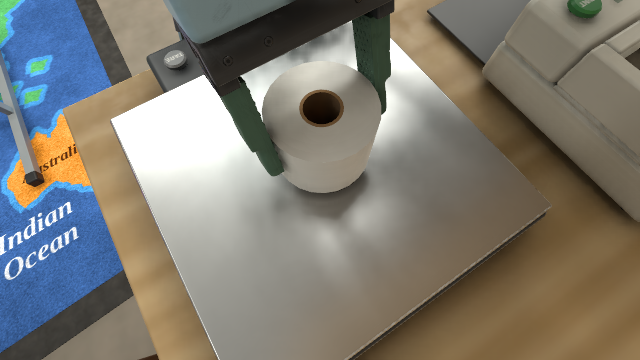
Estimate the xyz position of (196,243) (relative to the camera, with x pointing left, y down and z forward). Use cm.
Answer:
(10.0, 5.2, 24.9)

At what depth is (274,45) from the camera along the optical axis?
5.64 inches

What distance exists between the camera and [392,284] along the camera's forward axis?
23.7cm

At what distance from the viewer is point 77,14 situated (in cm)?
164.8

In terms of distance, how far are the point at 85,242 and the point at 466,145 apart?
1.420 metres

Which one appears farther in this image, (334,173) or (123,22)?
(123,22)

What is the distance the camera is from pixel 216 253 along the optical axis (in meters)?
0.246

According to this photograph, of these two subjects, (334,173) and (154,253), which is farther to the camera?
(154,253)

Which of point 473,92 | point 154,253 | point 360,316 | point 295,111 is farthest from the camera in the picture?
point 473,92

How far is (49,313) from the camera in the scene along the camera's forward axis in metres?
1.106

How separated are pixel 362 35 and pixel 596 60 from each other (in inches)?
8.28

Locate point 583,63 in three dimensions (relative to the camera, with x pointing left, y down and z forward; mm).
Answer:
(-225, -99, 263)

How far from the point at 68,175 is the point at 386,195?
1.532 metres

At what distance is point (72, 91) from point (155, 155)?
1.619 meters

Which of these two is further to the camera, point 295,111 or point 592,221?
point 592,221

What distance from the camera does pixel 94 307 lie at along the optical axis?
111.4 cm

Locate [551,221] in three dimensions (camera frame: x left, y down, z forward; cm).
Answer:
(-23.0, 4.1, 30.5)

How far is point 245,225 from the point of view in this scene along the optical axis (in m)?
0.255

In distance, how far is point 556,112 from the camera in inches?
12.02

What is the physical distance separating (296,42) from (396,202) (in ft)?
0.526

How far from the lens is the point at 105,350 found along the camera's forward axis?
106.5cm

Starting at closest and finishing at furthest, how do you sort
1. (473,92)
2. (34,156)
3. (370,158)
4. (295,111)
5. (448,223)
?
(295,111) → (448,223) → (370,158) → (473,92) → (34,156)

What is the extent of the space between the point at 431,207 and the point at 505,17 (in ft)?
0.991
